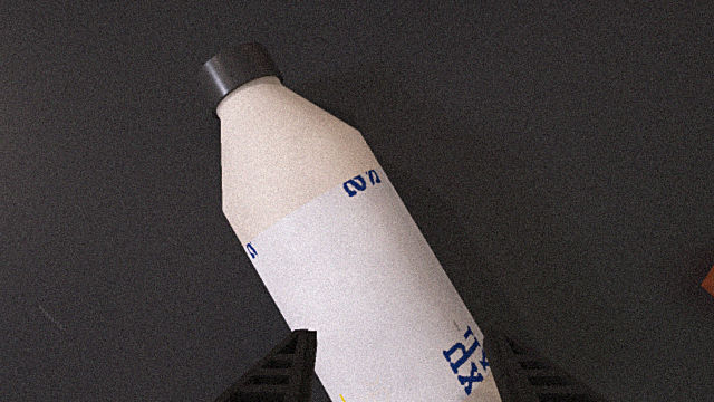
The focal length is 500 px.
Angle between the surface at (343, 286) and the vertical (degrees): 72
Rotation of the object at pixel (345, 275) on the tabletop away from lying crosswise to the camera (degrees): 59
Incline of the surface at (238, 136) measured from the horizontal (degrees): 45
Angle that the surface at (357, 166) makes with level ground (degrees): 34
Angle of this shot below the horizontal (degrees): 77
